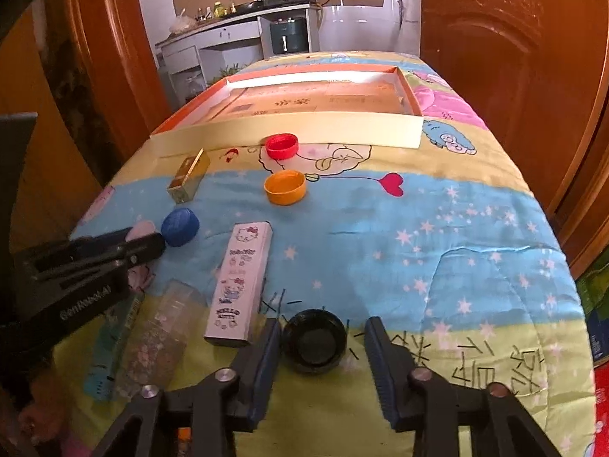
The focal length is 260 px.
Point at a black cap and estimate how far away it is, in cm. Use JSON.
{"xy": [313, 345], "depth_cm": 12.2}
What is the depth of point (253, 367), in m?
0.081
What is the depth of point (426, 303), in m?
0.132
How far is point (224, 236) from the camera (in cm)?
17.1
